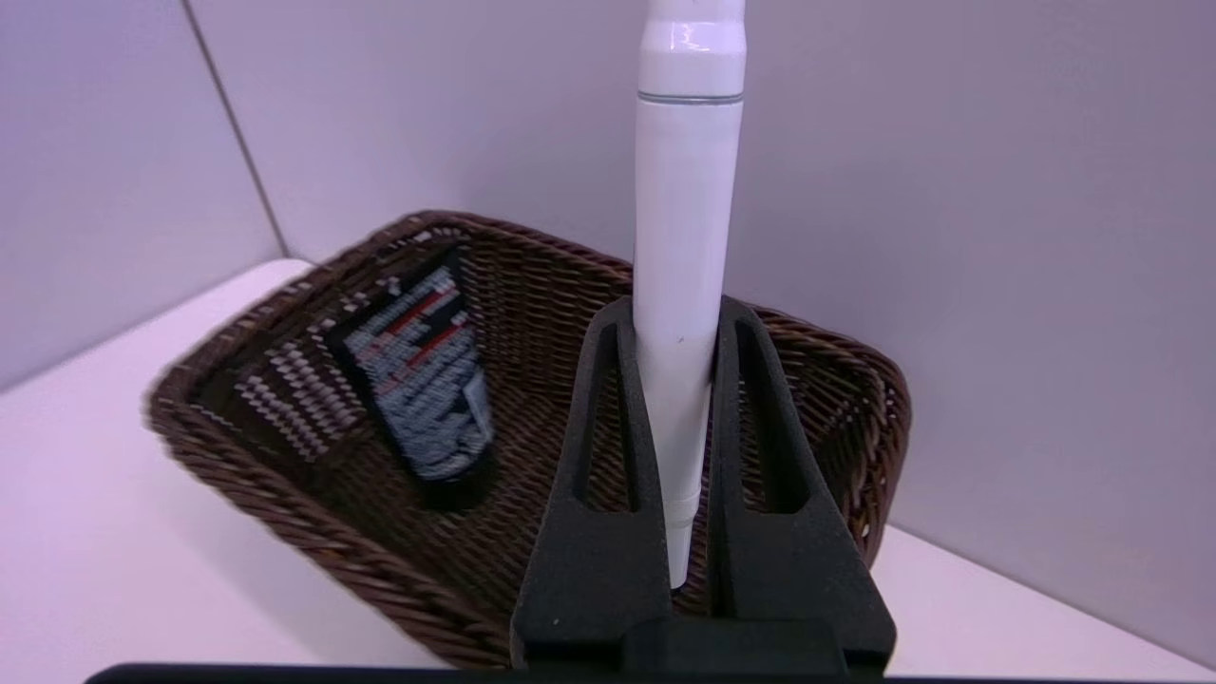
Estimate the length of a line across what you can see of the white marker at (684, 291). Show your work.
Real size: about 1.4 cm
Edges: (634, 289), (722, 294)
Size in pixels = sqrt((722 - 634)^2 + (294 - 289)^2) = 88 px
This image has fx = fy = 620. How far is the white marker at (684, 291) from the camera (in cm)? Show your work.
Distance from the camera = focal length * real size / size in pixels = 620 * 1.4 / 88 = 9.9 cm
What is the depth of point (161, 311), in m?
0.486
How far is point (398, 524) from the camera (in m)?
0.322
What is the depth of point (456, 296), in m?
0.282
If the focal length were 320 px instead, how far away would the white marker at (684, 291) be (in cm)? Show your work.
Distance from the camera = focal length * real size / size in pixels = 320 * 1.4 / 88 = 5.1 cm
